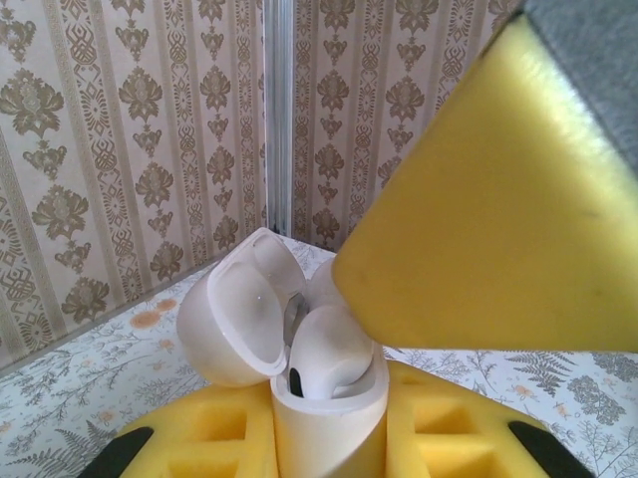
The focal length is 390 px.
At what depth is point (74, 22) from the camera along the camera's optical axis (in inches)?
17.95

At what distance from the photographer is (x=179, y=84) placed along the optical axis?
59.7 centimetres

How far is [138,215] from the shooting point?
0.598m

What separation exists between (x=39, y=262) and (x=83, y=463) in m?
0.262

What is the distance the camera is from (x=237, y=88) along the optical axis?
69.8cm

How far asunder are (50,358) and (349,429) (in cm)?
55.9

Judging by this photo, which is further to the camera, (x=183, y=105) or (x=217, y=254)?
(x=217, y=254)

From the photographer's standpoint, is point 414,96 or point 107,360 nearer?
point 107,360

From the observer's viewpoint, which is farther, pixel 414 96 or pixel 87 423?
pixel 414 96

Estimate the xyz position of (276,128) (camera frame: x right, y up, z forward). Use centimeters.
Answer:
(-9.3, 22.5, 79.0)

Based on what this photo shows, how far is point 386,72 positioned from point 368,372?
66.7 cm

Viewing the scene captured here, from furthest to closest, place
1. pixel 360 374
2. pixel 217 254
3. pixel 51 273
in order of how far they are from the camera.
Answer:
pixel 217 254 → pixel 51 273 → pixel 360 374

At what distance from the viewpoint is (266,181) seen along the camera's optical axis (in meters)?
0.844

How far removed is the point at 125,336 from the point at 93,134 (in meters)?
0.273

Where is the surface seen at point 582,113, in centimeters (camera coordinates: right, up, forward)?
(2.2, 1.1, 3.3)

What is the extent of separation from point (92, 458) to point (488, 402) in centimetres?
43.4

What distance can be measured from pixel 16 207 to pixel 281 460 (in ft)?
1.752

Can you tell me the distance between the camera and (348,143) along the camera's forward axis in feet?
2.426

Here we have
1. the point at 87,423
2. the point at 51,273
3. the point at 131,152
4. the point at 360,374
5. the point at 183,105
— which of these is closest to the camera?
the point at 360,374

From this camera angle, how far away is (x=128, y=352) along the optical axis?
0.500 meters

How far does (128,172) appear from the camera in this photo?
22.24 inches

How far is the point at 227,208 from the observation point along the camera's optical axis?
0.764 metres

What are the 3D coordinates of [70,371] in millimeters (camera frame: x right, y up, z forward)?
(-305, -160, 465)
